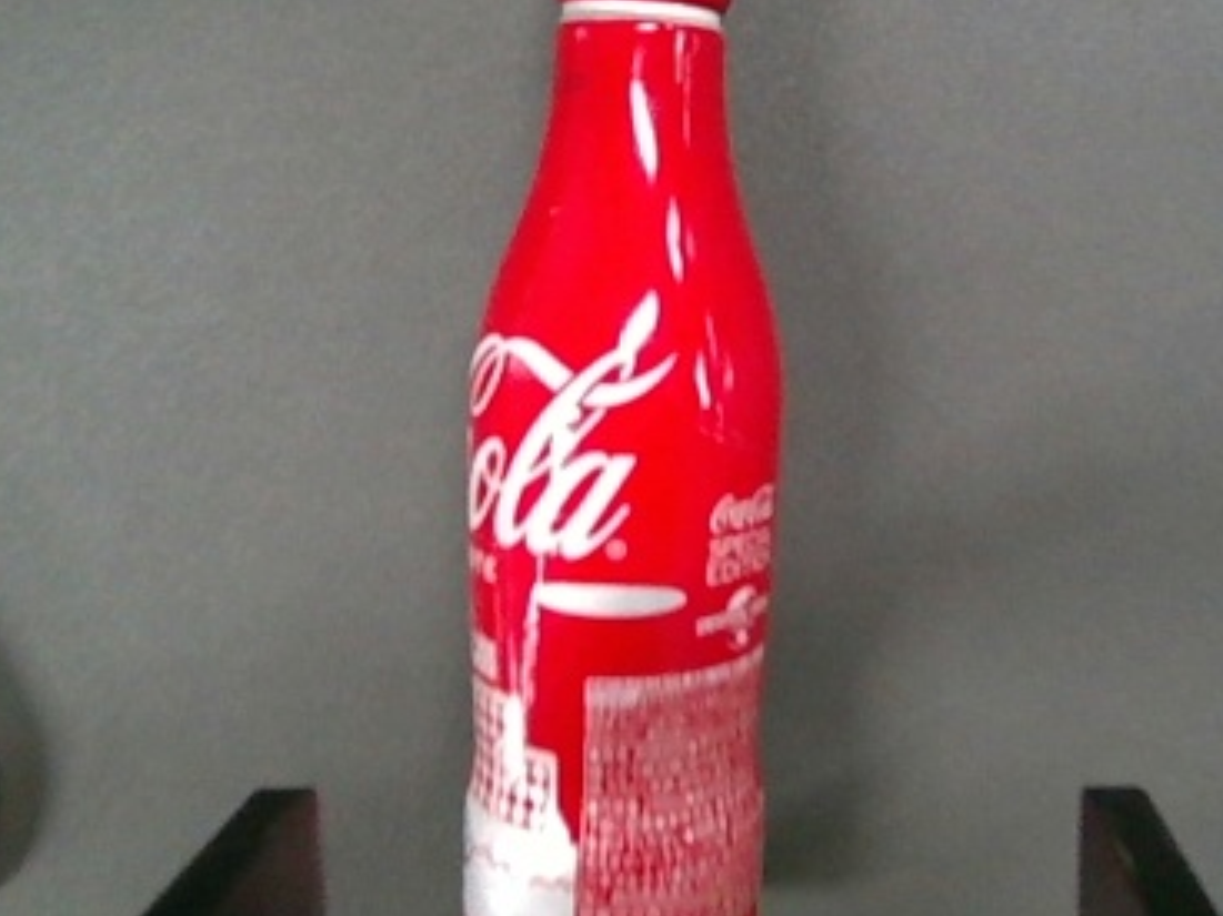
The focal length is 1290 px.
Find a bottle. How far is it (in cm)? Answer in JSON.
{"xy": [624, 368], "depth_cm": 18.9}
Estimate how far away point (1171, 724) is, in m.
0.247
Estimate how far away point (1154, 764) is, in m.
0.248
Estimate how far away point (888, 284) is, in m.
0.238
